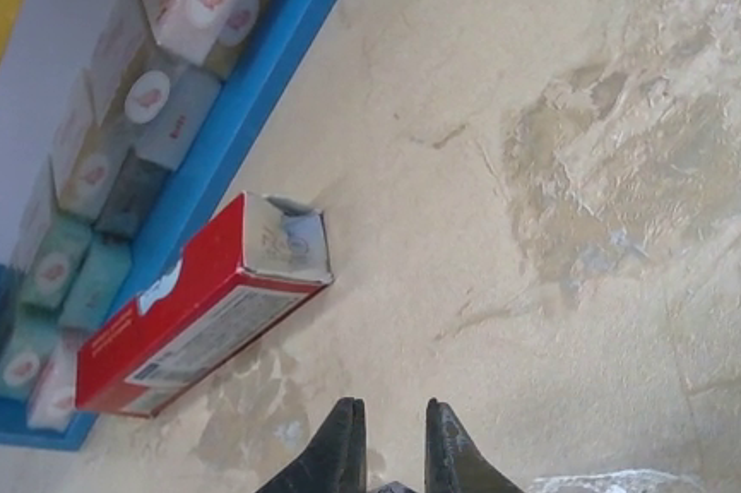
the red box at pixel (257, 261) width, estimated ... 0.051 metres.
depth of the red box at pixel (257, 261) ... 0.277 metres.
